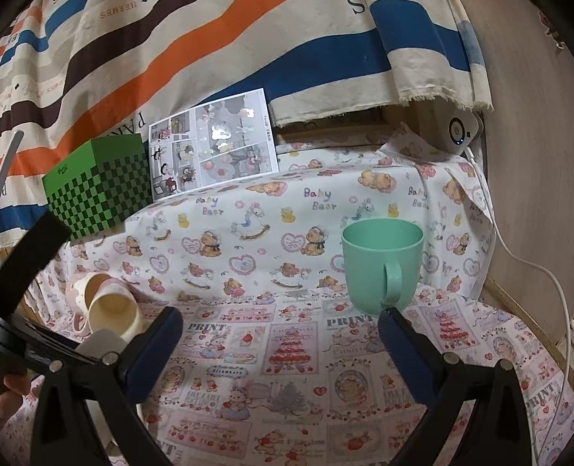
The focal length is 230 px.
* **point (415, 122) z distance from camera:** 0.330 m
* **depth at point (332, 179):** 0.256 m
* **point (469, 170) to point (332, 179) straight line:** 0.199 m
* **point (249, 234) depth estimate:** 0.277 m
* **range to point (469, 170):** 0.233 m
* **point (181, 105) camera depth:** 0.344 m
